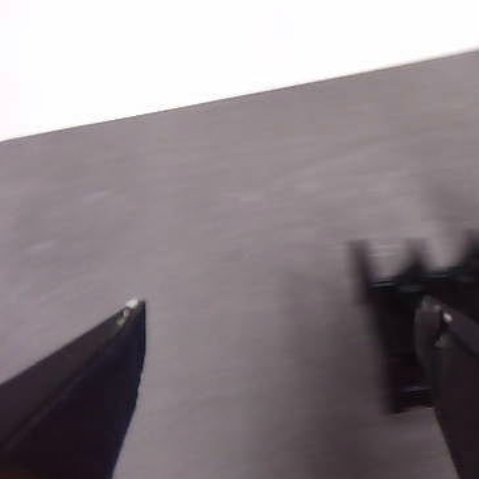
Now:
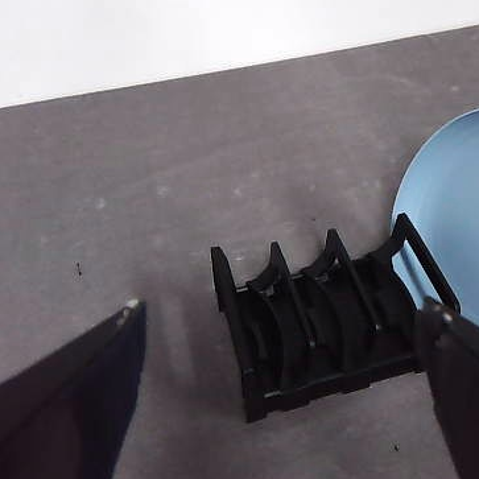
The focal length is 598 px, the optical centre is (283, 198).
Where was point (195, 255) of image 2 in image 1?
[339, 249]
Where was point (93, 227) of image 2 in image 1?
[243, 219]
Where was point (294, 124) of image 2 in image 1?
[440, 123]
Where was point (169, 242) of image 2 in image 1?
[313, 235]
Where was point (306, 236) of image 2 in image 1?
[454, 236]
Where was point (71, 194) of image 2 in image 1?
[225, 188]
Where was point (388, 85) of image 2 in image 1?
out of view
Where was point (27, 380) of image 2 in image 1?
on the gripper
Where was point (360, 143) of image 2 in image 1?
out of view
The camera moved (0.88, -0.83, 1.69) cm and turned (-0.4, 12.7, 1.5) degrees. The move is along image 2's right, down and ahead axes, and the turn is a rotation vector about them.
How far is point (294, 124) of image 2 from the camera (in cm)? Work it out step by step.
In image 1: (440, 123)
Lens distortion: small
Without the rotation = (440, 123) rotated by (0.4, -12.7, -1.5) degrees = (302, 119)
Shift in x = 302 − 294 = 8 px, too small to triangulate
Estimated depth ≈ 73.7 cm
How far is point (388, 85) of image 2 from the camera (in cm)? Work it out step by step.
In image 1: out of view, so can't triangulate
Estimated depth ≈ 79.6 cm
